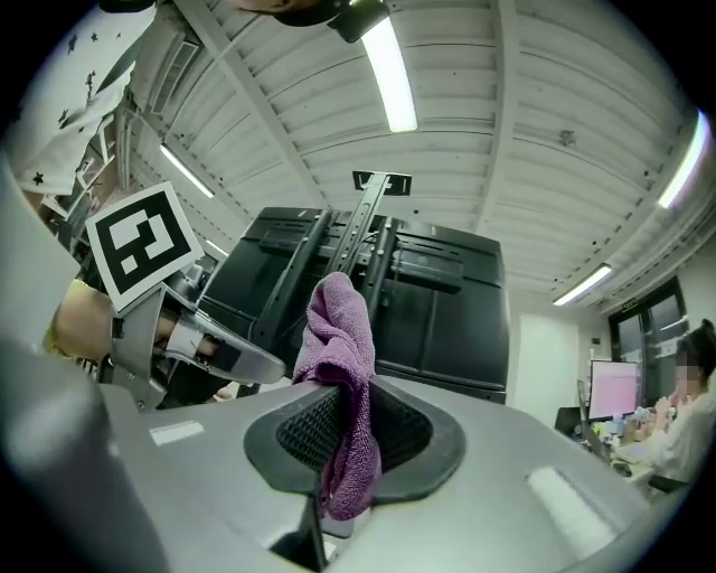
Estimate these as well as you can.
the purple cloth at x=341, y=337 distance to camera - 4.2 inches
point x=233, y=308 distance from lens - 20.8 inches
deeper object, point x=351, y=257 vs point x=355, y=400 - point x=351, y=257
